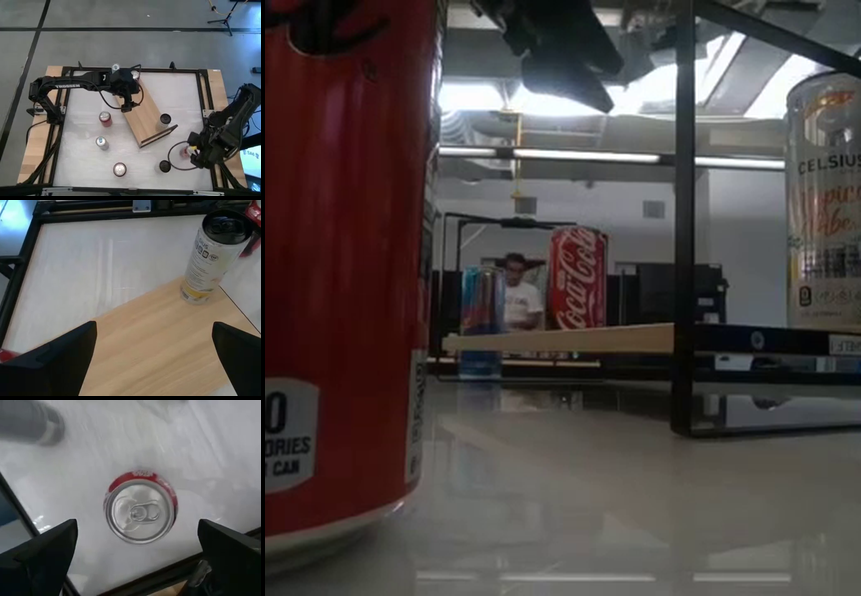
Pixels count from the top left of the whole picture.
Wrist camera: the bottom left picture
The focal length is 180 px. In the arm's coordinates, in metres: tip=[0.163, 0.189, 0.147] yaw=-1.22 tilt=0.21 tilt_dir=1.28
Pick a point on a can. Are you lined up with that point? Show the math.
Can: pixel (139, 513)
Going straight down, the gripper lands at: (142, 513)
Offset right in the picture ≈ -0.001 m
Offset up in the picture ≈ -0.001 m
Picture right, in the arm's axes = (cos(yaw), sin(yaw)) = (cos(-1.22), sin(-1.22)) = (0.344, -0.939)
Picture up, in the arm's axes = (-sin(yaw), cos(yaw)) = (0.939, 0.344)
Move = offset right · picture right + offset up · picture up = -0.001 · (0.344, -0.939) + (-0.001) · (0.939, 0.344) = (-0.001, 0.001) m
Target = tip + move = (0.163, 0.189) + (-0.001, 0.001) = (0.162, 0.190) m
Length of the move = √((-0.001)² + 0.001²) = 0.001 m
Lined up (within 0.02 m)? 0.001 < 0.02, so yes
